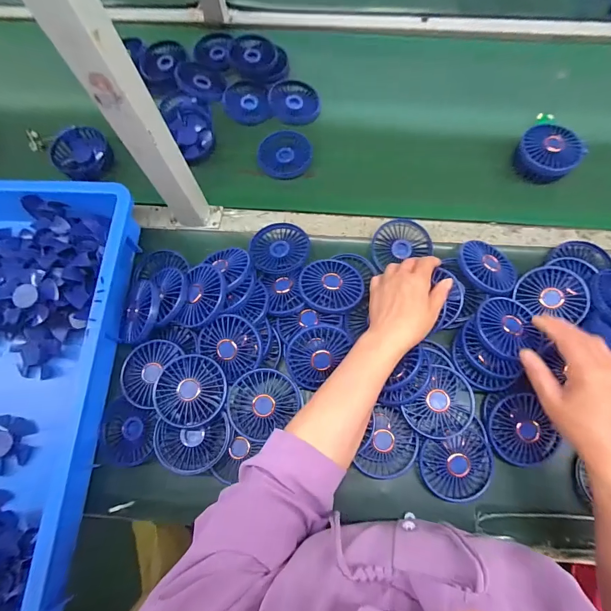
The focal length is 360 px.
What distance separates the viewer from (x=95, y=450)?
1.477 feet

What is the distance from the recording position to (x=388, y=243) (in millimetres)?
517

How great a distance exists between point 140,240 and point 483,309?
1.627 ft

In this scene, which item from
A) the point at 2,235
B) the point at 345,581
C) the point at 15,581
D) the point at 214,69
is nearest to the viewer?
the point at 345,581

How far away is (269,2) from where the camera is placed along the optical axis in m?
0.72

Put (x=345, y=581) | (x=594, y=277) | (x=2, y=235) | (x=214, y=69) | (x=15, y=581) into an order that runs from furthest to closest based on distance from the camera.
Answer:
(x=214, y=69) → (x=2, y=235) → (x=594, y=277) → (x=15, y=581) → (x=345, y=581)

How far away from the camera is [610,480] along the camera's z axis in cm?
32.2

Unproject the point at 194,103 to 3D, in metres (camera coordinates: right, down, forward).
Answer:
(-0.179, -0.327, 0.603)

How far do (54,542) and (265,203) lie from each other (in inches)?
21.95

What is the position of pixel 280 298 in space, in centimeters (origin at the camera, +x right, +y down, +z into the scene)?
(-3.3, -0.9, 48.8)

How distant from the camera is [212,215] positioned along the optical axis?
1.840 feet

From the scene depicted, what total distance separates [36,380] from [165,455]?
21.7 cm

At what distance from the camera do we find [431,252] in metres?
0.52

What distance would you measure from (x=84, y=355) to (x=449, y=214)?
2.260 feet

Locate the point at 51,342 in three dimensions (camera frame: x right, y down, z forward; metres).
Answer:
(-0.336, 0.050, 0.483)

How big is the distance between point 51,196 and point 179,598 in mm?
517

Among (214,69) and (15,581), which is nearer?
(15,581)

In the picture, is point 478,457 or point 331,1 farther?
point 331,1

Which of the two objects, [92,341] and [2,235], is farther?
[2,235]

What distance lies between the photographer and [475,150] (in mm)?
700

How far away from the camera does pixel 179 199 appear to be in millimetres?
494

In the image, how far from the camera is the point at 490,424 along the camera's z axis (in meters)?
0.43

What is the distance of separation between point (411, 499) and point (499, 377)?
184 mm
